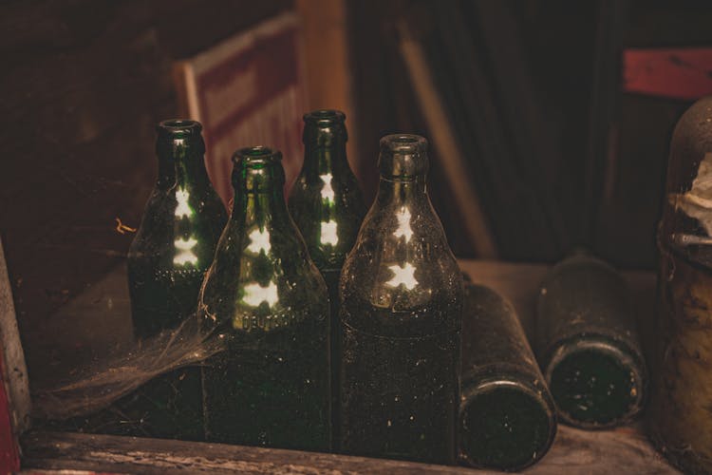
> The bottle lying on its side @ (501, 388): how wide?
2.2 inches
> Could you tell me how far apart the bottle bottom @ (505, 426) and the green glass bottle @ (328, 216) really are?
7.3 inches
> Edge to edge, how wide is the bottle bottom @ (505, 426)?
2.6 inches
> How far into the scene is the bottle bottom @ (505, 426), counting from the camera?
29.9 inches
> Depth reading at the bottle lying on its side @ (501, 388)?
29.6 inches
